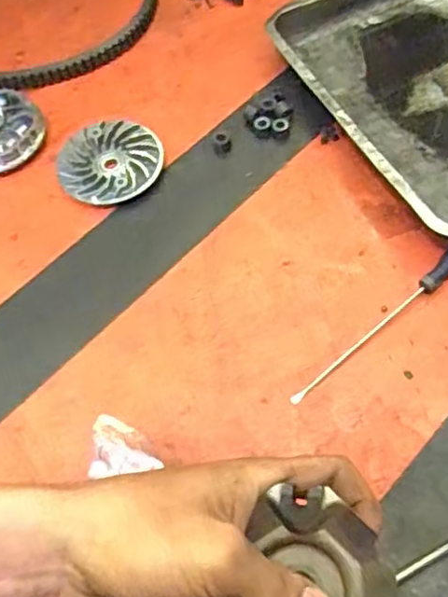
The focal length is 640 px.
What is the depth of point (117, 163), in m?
0.69
